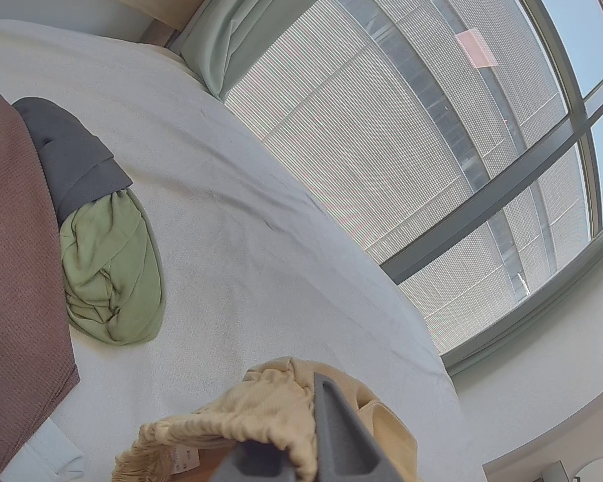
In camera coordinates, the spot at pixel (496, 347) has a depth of 1521 mm.
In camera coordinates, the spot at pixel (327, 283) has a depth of 594 mm.
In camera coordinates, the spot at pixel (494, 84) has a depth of 1013 mm.
